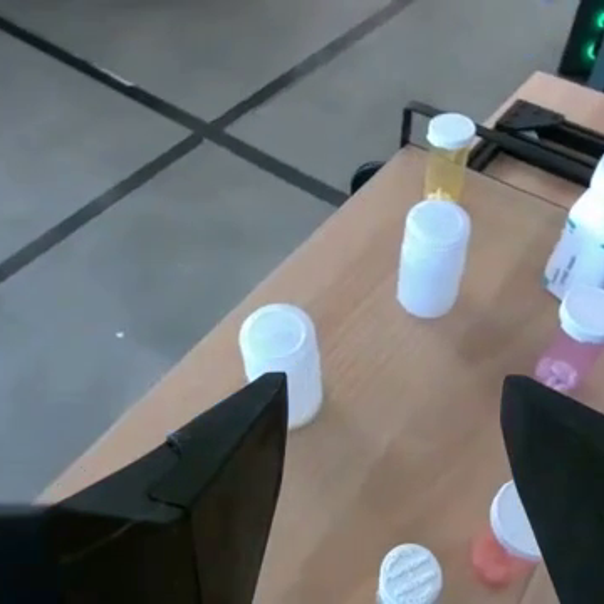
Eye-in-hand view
From the jaws, how far left or right is the pink bottle at column 593, row 316? Reply in plain English. -> My estimate is 0.090 m right.
To aim at the small white-capped bottle at column 410, row 571, where should the TCP go, across and up or down? Reply in plain English. -> Approximately 0.006 m right and 0.072 m down.
What is the depth gap between the gripper fingertips and the pink bottle at column 593, row 316, along the approach direction only? Reply in plain English. -> About 0.118 m.
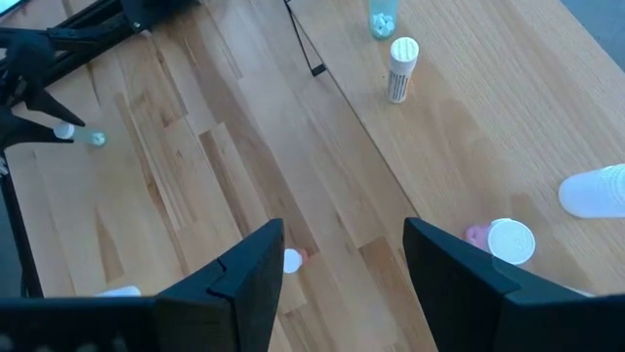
From the jaws, how far left or right is the white bottle cap at column 294, row 260? Reply in plain English. -> My estimate is 0.038 m left.
What is the depth gap between the gripper fingertips and the white bottle cap at column 294, row 260, along the approach direction only? Reply in plain English. -> About 0.204 m.
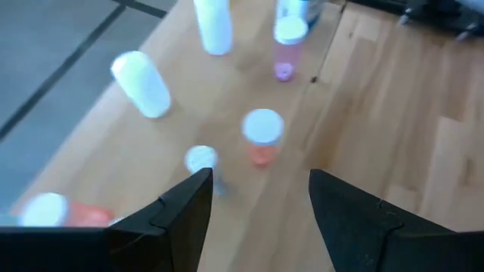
From the jaws, how far left or right is the small white-capped bottle at column 134, row 72? Reply in plain English. -> My estimate is 0.097 m left.
What is the depth gap between the gripper fingertips and the small white-capped bottle at column 134, row 72, along the approach direction only? Reply in plain English. -> About 0.103 m.
